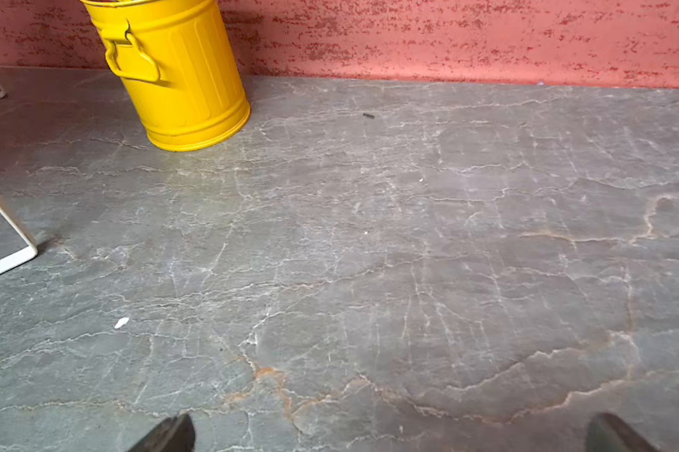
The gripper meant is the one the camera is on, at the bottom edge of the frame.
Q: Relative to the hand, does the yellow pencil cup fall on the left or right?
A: left
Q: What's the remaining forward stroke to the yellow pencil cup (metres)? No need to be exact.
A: roughly 0.25 m
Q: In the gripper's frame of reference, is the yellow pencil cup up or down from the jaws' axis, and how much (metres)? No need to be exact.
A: 0.04 m up
